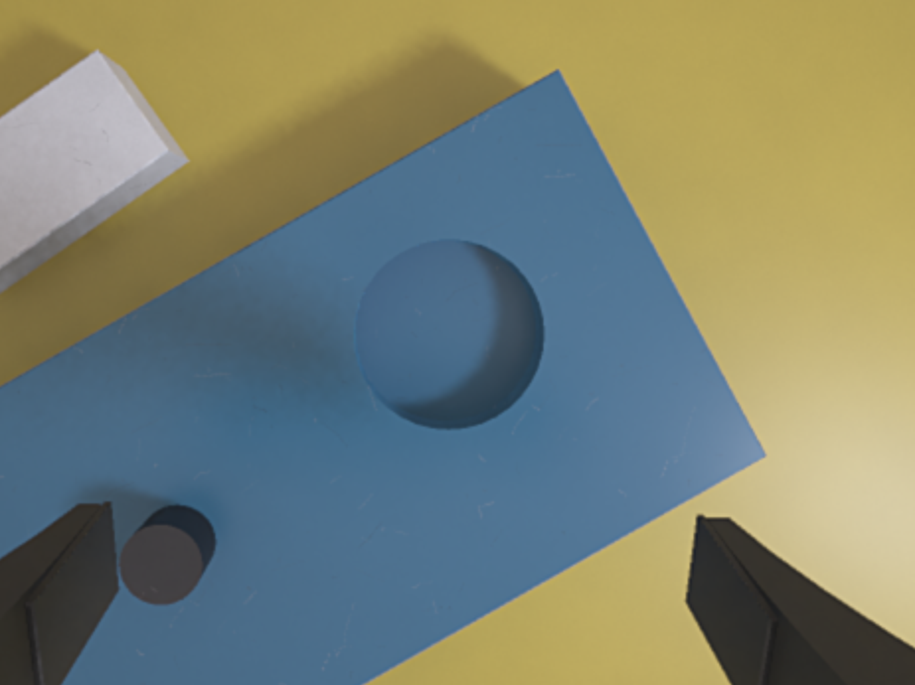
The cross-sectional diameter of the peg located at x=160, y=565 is 1.8 cm.
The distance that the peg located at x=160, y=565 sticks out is 1.4 cm.
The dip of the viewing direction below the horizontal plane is 82°.
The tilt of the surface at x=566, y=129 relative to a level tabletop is 0°.
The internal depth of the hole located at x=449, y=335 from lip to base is 1.0 cm.
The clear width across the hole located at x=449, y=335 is 4.5 cm.
